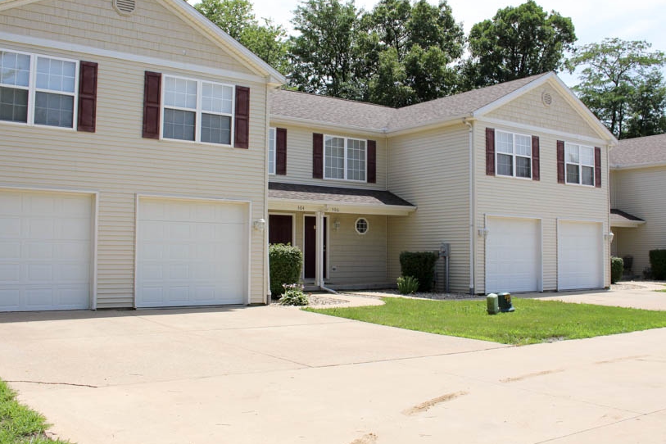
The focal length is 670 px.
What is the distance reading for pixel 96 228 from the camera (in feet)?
45.0

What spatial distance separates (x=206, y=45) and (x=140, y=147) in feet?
9.41

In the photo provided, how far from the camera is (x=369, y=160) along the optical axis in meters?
22.0

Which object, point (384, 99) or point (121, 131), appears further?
point (384, 99)

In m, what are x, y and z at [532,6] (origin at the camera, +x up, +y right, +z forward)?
(15.20, 14.13, 46.63)

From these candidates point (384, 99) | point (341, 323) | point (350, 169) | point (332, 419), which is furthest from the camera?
point (384, 99)

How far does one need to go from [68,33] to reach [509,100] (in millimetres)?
12394

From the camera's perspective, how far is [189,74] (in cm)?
1494

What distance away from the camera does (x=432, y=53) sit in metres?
39.6

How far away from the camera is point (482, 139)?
19354 millimetres

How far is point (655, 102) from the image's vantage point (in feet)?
156

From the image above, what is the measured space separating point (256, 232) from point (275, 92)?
7866 mm

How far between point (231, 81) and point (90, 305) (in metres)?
5.83

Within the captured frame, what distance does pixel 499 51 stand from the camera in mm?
45641

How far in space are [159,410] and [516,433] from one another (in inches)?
122

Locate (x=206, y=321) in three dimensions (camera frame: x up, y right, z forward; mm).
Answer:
(-1846, -2336, 12533)

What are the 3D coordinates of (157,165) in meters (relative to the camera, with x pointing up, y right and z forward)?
(1.22, -3.74, 14.45)

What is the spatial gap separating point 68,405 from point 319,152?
1540cm

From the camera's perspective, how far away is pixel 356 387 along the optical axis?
711cm

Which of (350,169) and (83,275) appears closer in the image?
(83,275)

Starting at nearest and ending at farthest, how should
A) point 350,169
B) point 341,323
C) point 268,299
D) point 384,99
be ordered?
point 341,323 < point 268,299 < point 350,169 < point 384,99

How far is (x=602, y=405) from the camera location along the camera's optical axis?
6.42 meters

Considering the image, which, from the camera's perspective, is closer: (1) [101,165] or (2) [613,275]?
(1) [101,165]
